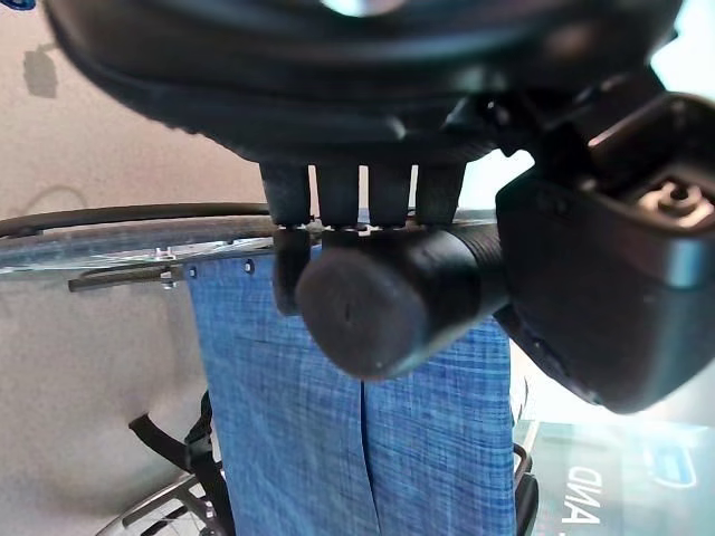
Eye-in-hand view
Input: Estimate the true distance between the surface at column 27, row 373 and the surface at column 279, row 359. Answer in millimeters. Use a full sentence.
Output: Taking depth into account, the surface at column 27, row 373 and the surface at column 279, row 359 are 629 millimeters apart.
Input: Estimate the true distance between the surface at column 304, row 199 and the surface at column 31, row 391. Answer in millimeters. Use a full sentence.
Output: Taking depth into account, the surface at column 304, row 199 and the surface at column 31, row 391 are 807 millimeters apart.
Input: Estimate the true distance between the surface at column 410, row 296 and the surface at column 312, row 309. Answer in millimeters. Use a full sentence.
Output: Taking depth into account, the surface at column 410, row 296 and the surface at column 312, row 309 are 28 millimeters apart.
